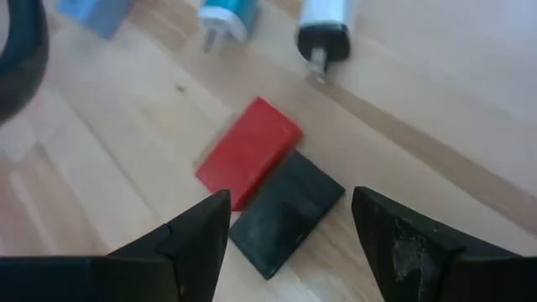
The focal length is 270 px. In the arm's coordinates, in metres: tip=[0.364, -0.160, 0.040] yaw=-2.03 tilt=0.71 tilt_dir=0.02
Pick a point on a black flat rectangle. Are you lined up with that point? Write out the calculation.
Black flat rectangle: at (287, 212)
Where the gripper would land, going straight down: (315, 207)
Gap right in the image: about -0.015 m
Gap up in the image: about -0.002 m
Image right, in the arm's axes = (cos(yaw), sin(yaw)) = (cos(-2.03), sin(-2.03)) = (-0.443, -0.896)
Image up, in the arm's axes = (-sin(yaw), cos(yaw)) = (0.896, -0.443)
Move = gap right * image right + gap up * image up = -0.015 * (-0.443, -0.896) + (-0.002) * (0.896, -0.443) = (0.005, 0.014) m
Goal = tip + move = (0.364, -0.160) + (0.005, 0.014) = (0.369, -0.146) m
Length of the move = sqrt(0.005^2 + 0.014^2) = 0.015 m
Lined up (within 0.02 m)? 0.015 < 0.02, so yes
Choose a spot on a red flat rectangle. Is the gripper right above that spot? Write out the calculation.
Red flat rectangle: at (250, 151)
Where the gripper would land, going straight down: (315, 207)
Gap right in the image: about -0.036 m
Gap up in the image: about 0.034 m
Image right, in the arm's axes = (cos(yaw), sin(yaw)) = (cos(-2.03), sin(-2.03)) = (-0.443, -0.896)
Image up, in the arm's axes = (-sin(yaw), cos(yaw)) = (0.896, -0.443)
Move = gap right * image right + gap up * image up = -0.036 * (-0.443, -0.896) + 0.034 * (0.896, -0.443) = (0.046, 0.017) m
Goal = tip + move = (0.364, -0.160) + (0.046, 0.017) = (0.410, -0.143) m
Length of the move = sqrt(0.046^2 + 0.017^2) = 0.049 m
Lined up (within 0.02 m)? 0.049 >= 0.02, so no
